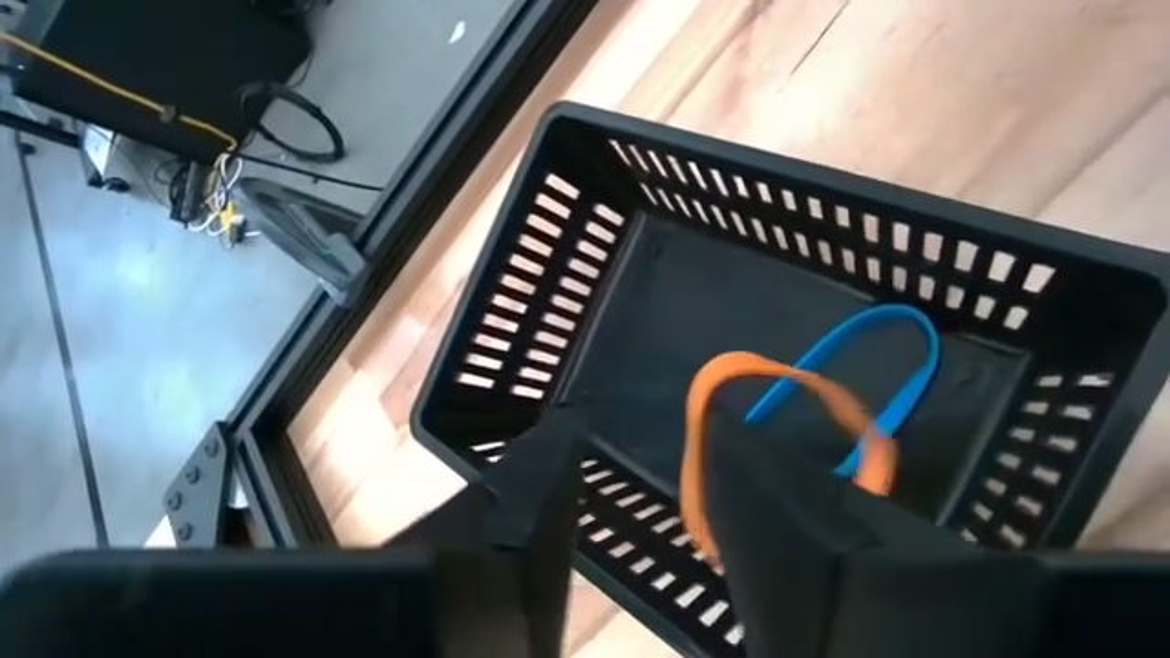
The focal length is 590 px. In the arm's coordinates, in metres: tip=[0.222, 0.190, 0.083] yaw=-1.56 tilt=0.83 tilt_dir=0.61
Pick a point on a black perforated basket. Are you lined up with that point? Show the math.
Black perforated basket: at (684, 247)
Where the gripper would land if lowered straight down: (776, 470)
Offset right in the picture ≈ -0.022 m
Offset up in the picture ≈ 0.077 m
Picture right, in the arm's axes = (cos(yaw), sin(yaw)) = (cos(-1.56), sin(-1.56)) = (0.011, -1.000)
Picture up, in the arm's axes = (-sin(yaw), cos(yaw)) = (1.000, 0.011)
Move = offset right × picture right + offset up × picture up = -0.022 × (0.011, -1.000) + 0.077 × (1.000, 0.011) = (0.077, 0.023) m
New position = tip + move = (0.222, 0.190) + (0.077, 0.023) = (0.299, 0.213) m
Distance to move = √(0.077² + 0.023²) = 0.080 m
Lined up (within 0.02 m)? 0.080 ≥ 0.02, so no
